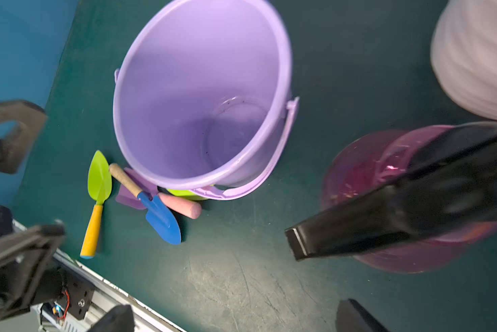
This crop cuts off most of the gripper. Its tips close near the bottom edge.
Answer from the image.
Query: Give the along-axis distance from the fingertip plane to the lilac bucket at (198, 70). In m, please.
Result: 0.322 m along the approach axis.
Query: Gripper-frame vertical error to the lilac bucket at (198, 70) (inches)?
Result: In the tool frame, the vertical correction needed to align with the lilac bucket at (198, 70) is 3.4 in up.
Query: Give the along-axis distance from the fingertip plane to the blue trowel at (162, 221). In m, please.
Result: 0.298 m along the approach axis.
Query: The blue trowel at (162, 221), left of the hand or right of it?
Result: I'd say left.
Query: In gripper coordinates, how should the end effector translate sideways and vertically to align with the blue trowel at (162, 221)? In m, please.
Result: The sideways and vertical offset from the gripper's axis to the blue trowel at (162, 221) is 0.121 m left and 0.155 m down.
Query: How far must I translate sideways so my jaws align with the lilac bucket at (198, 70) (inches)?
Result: 1.7 in left to line up with the lilac bucket at (198, 70).
